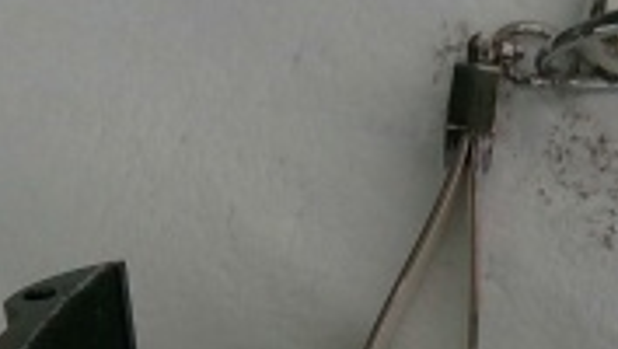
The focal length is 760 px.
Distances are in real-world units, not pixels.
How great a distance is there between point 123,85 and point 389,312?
2.87 inches

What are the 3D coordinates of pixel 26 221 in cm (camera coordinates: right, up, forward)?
(-5.5, -1.0, 15.7)

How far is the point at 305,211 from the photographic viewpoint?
148 mm

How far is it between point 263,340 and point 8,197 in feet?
0.20

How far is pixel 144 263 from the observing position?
0.492 feet

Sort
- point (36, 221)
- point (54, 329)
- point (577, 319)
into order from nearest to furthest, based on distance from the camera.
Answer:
point (54, 329) → point (577, 319) → point (36, 221)

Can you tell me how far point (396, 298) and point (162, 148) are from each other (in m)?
0.06

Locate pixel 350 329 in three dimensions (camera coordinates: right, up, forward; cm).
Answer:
(0.8, -2.9, 13.9)

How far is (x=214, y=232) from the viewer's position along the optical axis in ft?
0.49

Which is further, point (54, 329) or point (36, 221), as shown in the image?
point (36, 221)

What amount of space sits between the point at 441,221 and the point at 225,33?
0.06 metres

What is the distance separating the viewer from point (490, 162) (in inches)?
5.68

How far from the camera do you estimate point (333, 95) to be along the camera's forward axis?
0.15 metres

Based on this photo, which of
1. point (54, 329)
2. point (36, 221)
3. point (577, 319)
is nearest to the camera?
point (54, 329)

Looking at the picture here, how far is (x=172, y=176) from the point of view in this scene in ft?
0.51

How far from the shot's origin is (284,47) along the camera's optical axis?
16.0cm

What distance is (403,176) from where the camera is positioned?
5.77 inches

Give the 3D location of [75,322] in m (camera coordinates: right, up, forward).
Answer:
(-0.025, -0.016, 0.084)

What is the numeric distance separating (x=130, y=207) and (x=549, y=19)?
3.59 inches

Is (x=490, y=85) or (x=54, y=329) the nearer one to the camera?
(x=54, y=329)

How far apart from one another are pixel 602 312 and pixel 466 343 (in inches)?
1.00

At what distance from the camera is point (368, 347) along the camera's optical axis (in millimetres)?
131
